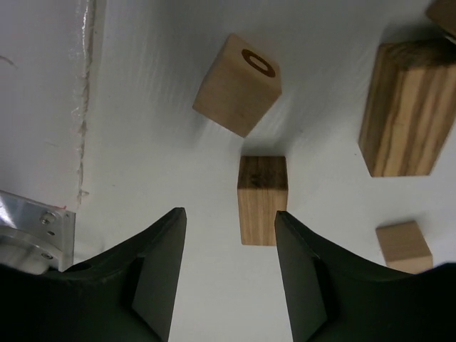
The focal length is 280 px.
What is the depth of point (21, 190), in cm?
21.7
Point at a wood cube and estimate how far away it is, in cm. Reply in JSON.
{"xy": [440, 12], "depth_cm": 11.2}
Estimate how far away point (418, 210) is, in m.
0.203
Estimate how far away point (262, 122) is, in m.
0.163
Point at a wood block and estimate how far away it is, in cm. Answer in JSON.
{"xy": [239, 88], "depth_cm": 11.9}
